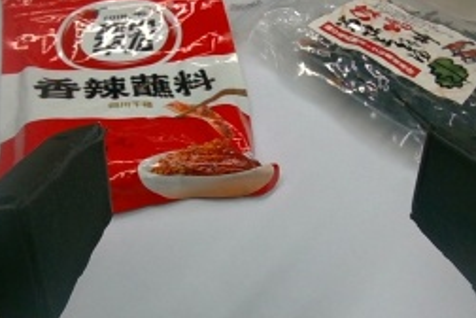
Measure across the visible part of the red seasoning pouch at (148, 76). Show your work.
Real span ≈ 15.3 cm
Endpoints: (1, 88), (238, 69)
Apparent span = √((238 − 1)² + (88 − 69)²) = 238 px
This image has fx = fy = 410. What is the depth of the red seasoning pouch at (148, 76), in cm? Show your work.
Depth = focal length × real span / apparent span = 410 × 15.3 / 238 = 26.4 cm
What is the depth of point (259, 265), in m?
0.20
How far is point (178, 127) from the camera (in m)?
0.24
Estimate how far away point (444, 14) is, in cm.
36.9
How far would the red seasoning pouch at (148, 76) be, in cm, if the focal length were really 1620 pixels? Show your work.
Depth = focal length × real span / apparent span = 1620 × 15.3 / 238 = 104.1 cm
